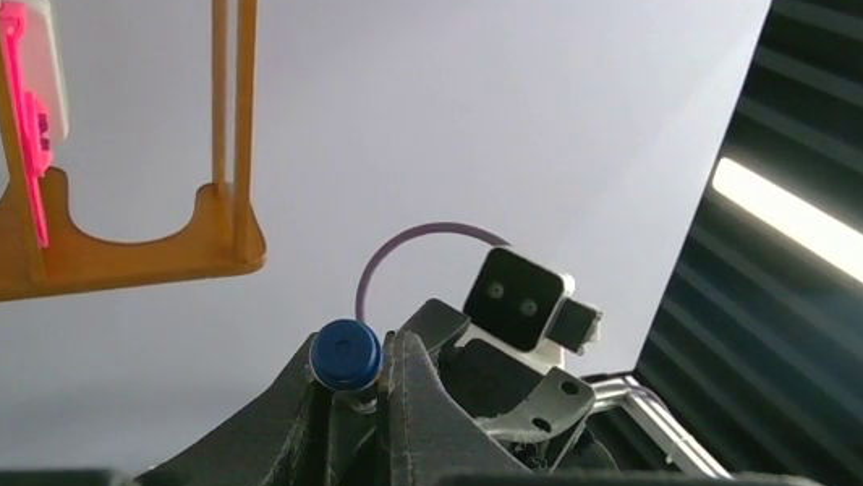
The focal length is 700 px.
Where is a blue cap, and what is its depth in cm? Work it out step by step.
Pixel: (345, 347)
Edges: (311, 354), (381, 354)
Size in the image = 381 - 311 = 70 px
Physical size ≈ 1.2 cm
Distance = focal length * physical size / size in the image = 700 * 1.2 / 70 = 12.0 cm
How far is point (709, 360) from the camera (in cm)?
278.7
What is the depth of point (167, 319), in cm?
77.2
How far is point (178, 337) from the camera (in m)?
0.790
